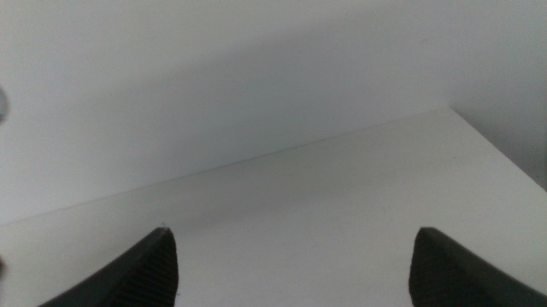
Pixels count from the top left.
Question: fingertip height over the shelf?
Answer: 19.1cm.

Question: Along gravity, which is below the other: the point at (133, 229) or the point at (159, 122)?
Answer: The point at (133, 229).

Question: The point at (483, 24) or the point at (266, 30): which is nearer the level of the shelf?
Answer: The point at (483, 24).

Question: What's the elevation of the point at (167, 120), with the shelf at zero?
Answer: 10.9cm.

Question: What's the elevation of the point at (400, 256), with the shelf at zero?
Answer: 0.0cm.

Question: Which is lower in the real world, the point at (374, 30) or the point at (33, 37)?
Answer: The point at (374, 30).

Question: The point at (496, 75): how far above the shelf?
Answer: 3.4cm.

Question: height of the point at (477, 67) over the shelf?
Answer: 5.6cm.

